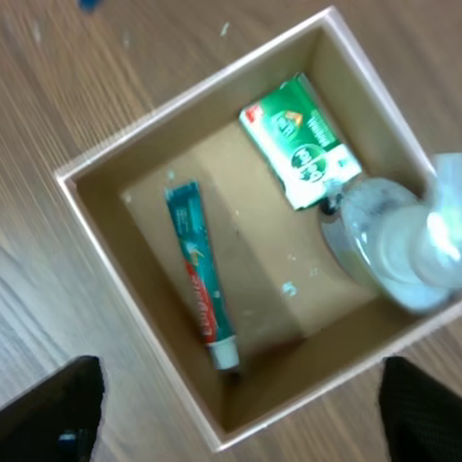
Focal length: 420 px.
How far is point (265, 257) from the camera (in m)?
0.338
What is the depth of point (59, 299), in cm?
34.8
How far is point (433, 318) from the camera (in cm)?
23.5
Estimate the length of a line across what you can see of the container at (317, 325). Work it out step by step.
Actual span ≈ 19.2 cm
Edge pixels: (133, 315), (419, 146)
Span in the image = √((419 − 133)² + (315 − 146)²) = 332 px
